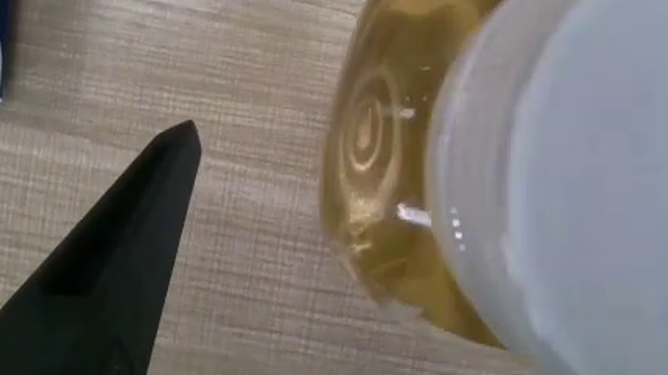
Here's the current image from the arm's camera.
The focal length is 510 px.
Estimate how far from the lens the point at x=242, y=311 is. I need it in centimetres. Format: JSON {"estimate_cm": 19.8}
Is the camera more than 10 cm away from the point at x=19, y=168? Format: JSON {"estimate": true}
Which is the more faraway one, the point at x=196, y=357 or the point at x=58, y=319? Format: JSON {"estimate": "point at x=196, y=357"}
